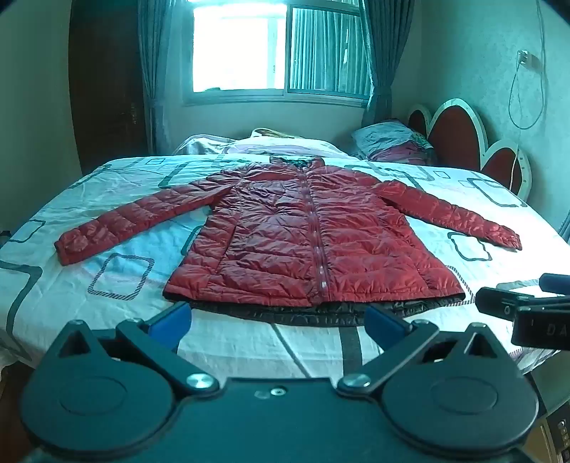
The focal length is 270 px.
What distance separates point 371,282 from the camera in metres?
0.366

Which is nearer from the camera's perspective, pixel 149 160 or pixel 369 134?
pixel 149 160

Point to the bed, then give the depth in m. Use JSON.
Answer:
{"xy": [107, 277], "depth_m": 0.368}

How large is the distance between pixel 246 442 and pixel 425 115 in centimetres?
227.6

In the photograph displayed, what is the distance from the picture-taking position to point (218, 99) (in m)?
1.853

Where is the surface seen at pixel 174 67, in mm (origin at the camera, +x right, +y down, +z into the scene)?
(-857, -1366, 1619)

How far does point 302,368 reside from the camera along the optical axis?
277 mm

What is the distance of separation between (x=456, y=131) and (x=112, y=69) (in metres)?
2.657

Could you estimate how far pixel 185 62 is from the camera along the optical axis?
1.654 metres

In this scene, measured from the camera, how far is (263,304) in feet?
1.113

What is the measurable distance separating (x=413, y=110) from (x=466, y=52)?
0.786 m

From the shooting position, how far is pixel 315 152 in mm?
1065

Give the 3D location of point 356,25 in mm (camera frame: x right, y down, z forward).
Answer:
(615, -1821, 1614)

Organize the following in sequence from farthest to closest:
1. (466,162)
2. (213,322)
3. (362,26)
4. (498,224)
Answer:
(362,26) > (466,162) > (498,224) > (213,322)

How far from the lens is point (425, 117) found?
1721 millimetres

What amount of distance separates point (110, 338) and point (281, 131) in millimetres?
2165

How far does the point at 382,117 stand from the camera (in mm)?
1961

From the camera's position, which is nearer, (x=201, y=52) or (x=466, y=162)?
(x=466, y=162)

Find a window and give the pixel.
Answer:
(270, 50)
